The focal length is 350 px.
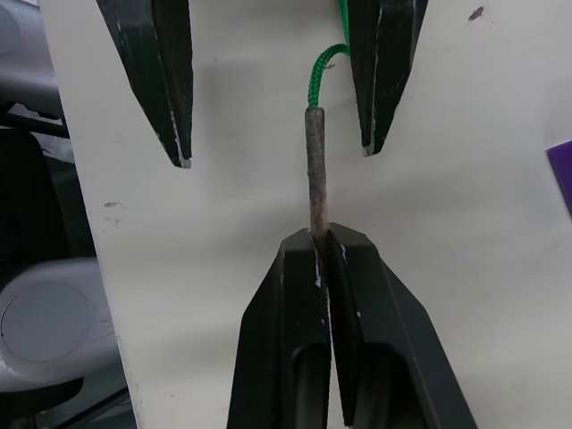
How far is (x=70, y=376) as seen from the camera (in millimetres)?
257

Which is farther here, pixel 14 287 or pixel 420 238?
pixel 14 287

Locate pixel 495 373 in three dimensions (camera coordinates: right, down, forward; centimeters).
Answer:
(7.0, 5.4, 11.5)

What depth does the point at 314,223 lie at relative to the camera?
9.3cm

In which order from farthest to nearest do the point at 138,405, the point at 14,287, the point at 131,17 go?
1. the point at 14,287
2. the point at 138,405
3. the point at 131,17

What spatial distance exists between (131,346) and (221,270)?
0.041 meters

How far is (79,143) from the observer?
0.131 m

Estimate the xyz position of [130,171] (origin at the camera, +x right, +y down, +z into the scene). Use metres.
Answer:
(-0.058, -0.015, 0.129)

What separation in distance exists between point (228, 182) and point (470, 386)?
0.107 metres

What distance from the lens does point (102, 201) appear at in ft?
0.420

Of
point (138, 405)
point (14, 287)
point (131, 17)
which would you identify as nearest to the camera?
point (131, 17)

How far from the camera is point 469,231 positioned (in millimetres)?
122

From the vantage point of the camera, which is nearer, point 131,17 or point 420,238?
point 131,17

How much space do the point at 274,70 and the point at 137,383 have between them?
0.398ft

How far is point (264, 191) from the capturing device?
12.5cm

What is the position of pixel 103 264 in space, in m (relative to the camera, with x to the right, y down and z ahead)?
(-0.066, 0.019, 0.125)

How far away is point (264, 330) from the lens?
64 mm

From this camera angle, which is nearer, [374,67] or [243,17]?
[374,67]

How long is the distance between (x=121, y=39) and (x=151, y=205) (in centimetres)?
6.8

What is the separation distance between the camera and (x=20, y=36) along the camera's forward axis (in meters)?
0.290

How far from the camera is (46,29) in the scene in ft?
0.442

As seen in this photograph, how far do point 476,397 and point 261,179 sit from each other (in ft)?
0.338

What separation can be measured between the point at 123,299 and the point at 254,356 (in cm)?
8.2
